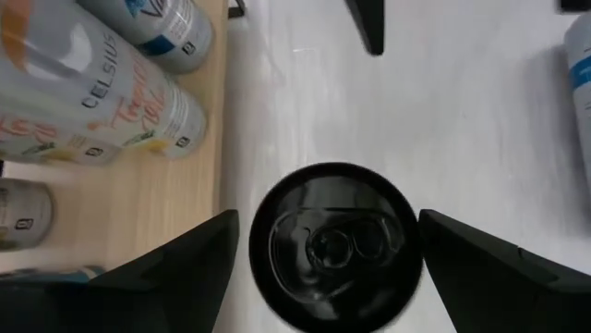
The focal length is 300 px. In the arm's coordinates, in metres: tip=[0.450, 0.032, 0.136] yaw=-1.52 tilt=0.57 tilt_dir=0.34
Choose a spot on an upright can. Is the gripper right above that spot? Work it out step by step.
Upright can: pixel (334, 246)
Spot straight below the gripper: (325, 221)
Error right in the image: about 0.005 m
Error up in the image: about -0.008 m
Image right, in the arm's axes = (cos(yaw), sin(yaw)) = (cos(-1.52), sin(-1.52)) = (0.051, -0.999)
Image up, in the arm's axes = (-sin(yaw), cos(yaw)) = (0.999, 0.051)
Move = error right * image right + error up * image up = 0.005 * (0.051, -0.999) + (-0.008) * (0.999, 0.051) = (-0.008, -0.005) m
New position = tip + move = (0.450, 0.032) + (-0.008, -0.005) = (0.442, 0.027) m
Length of the move = sqrt((-0.008)^2 + (-0.005)^2) = 0.009 m
Lined up (within 0.02 m)? 0.009 < 0.02, so yes
